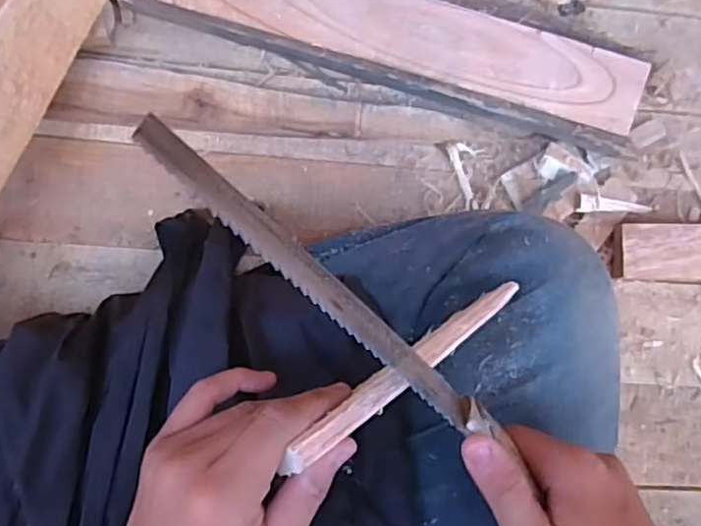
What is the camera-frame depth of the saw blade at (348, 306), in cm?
27.2
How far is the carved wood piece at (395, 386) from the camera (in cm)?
31.3
